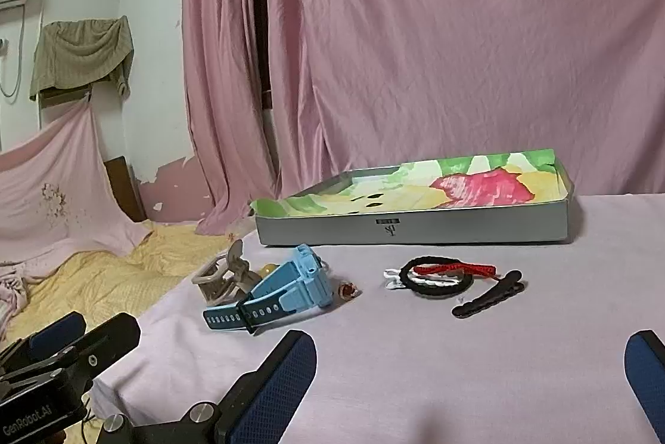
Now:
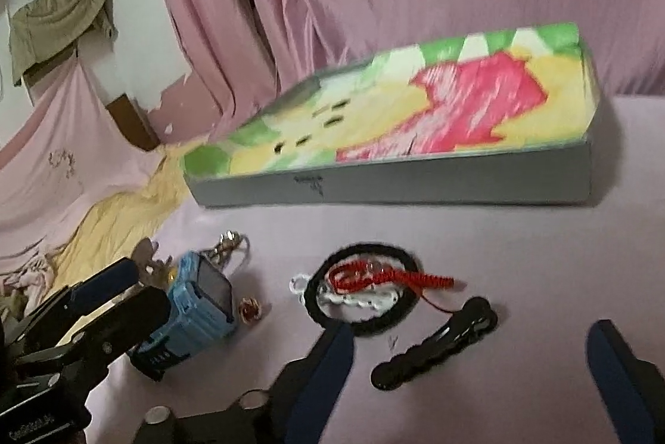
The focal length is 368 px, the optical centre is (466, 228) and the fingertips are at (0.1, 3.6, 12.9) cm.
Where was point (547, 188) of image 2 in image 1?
[541, 231]
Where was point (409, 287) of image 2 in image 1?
[468, 273]
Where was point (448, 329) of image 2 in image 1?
[497, 288]
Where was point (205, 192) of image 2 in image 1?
[276, 230]
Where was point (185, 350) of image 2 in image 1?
[293, 305]
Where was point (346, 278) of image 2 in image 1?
[425, 269]
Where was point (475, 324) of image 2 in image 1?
[513, 286]
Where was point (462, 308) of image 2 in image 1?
[505, 277]
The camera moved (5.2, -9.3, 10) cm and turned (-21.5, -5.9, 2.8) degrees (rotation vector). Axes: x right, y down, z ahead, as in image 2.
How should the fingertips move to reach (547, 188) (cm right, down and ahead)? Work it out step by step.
In image 1: (541, 231)
Lens distortion: small
Without the rotation = (541, 231) rotated by (21.5, 5.9, -2.8) degrees = (586, 79)
Shift in y = 79 − 188 = -109 px
Pixels from centre = 79 − 228 = -149 px
Depth = (focal length × move down − pixels from centre × move ahead) / shift = (368 × (-9.3) − (-149) × 10) / (-109) = (-3422.4 − (-1490)) / (-109) = -1932.4 / (-109) = 17.7 cm
Right of the camera = (x − centre x) × depth / focal length = (547 − 466) × 17.7 / 368 = 3.9 cm
Down from the camera = (y − centre y) × depth / focal length = (188 − 228) × 17.7 / 368 = -1.9 cm
Offset = (right, down, depth) − fingertips = (3.9, -1.9, 17.7) − (0.1, 3.6, 12.9) = (3.8, -5.5, 4.8) cm
Between the fingers? no
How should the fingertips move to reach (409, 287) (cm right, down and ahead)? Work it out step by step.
In image 1: (468, 273)
Lens distortion: small
Without the rotation = (468, 273) rotated by (21.5, 5.9, -2.8) degrees = (506, 131)
Shift in y = 131 − 287 = -156 px
Pixels from centre = 131 − 228 = -97 px
Depth = (focal length × move down − pixels from centre × move ahead) / shift = (368 × (-9.3) − (-97) × 10) / (-156) = (-3422.4 − (-970)) / (-156) = -2452.4 / (-156) = 15.7 cm
Right of the camera = (x − centre x) × depth / focal length = (409 − 466) × 15.7 / 368 = -2.4 cm
Down from the camera = (y − centre y) × depth / focal length = (287 − 228) × 15.7 / 368 = 2.5 cm
Offset = (right, down, depth) − fingertips = (-2.4, 2.5, 15.7) − (0.1, 3.6, 12.9) = (-2.5, -1.1, 2.8) cm
Between the fingers? no
